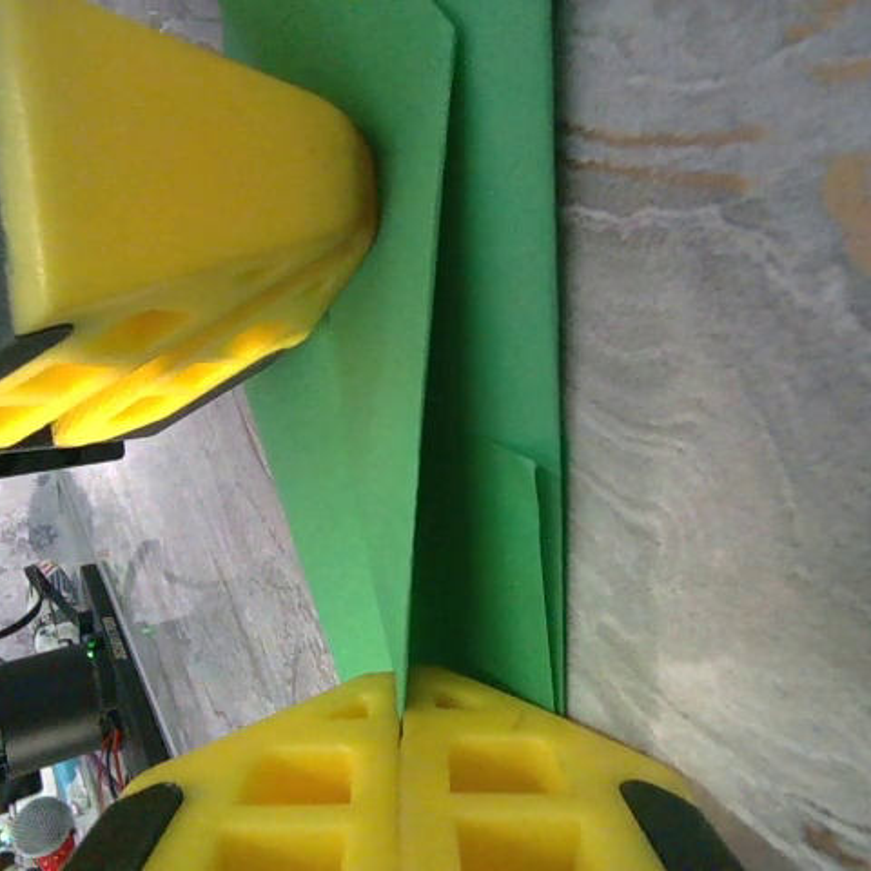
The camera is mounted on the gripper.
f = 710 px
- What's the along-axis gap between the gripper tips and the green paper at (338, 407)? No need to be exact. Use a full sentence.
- The forward offset of the green paper at (338, 407) from the gripper's fingertips along the gripper's pointing direction is 34mm.
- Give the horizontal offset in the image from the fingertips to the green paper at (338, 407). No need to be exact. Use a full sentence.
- The left/right displacement of the green paper at (338, 407) relative to the tool tip is 10mm left.
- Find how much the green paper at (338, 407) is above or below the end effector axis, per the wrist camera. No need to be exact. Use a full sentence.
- Looking through the wrist camera, the vertical separation between the gripper's forward line and the green paper at (338, 407) is 28mm up.
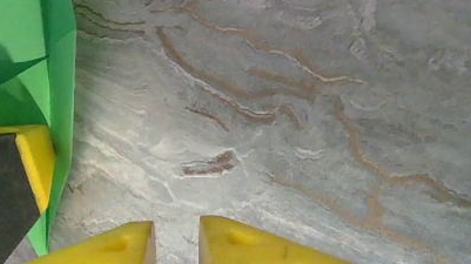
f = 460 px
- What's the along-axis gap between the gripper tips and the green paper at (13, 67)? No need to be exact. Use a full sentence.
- The forward offset of the green paper from the gripper's fingertips along the gripper's pointing direction is 107mm.
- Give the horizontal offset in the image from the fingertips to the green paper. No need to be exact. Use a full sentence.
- The left/right displacement of the green paper relative to the tool tip is 69mm left.
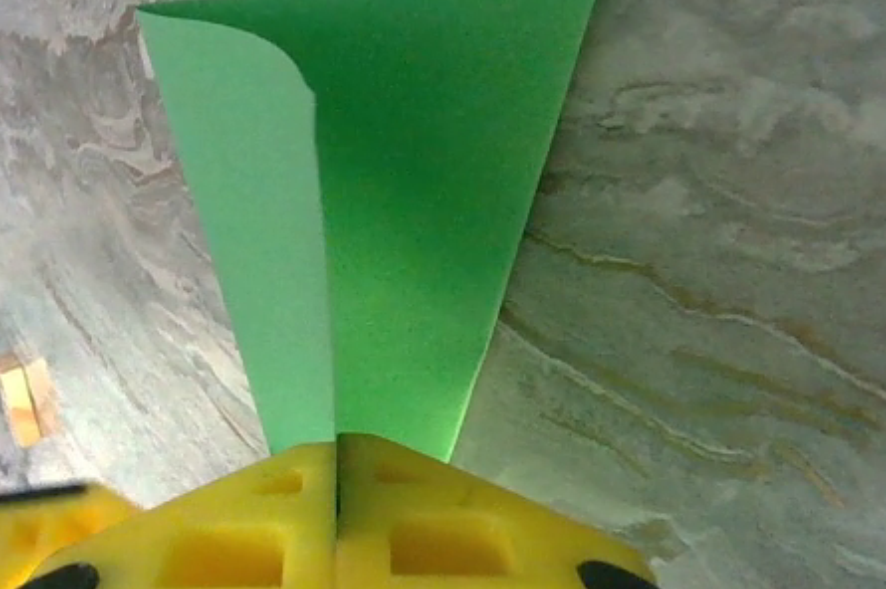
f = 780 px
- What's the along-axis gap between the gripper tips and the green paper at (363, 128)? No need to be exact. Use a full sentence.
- The forward offset of the green paper from the gripper's fingertips along the gripper's pointing direction is 20mm.
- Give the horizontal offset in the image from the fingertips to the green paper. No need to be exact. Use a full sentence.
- The left/right displacement of the green paper relative to the tool tip is 3mm right.
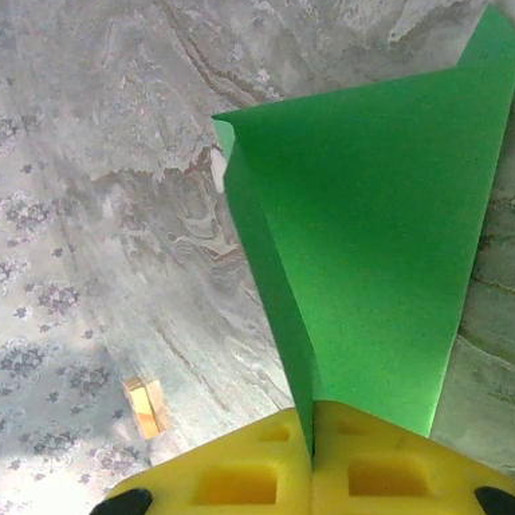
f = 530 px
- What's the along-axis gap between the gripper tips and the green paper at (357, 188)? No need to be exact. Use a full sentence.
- The forward offset of the green paper at (357, 188) from the gripper's fingertips along the gripper's pointing direction is 24mm.
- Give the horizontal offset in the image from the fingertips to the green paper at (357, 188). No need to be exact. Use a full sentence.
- The left/right displacement of the green paper at (357, 188) relative to the tool tip is 8mm right.
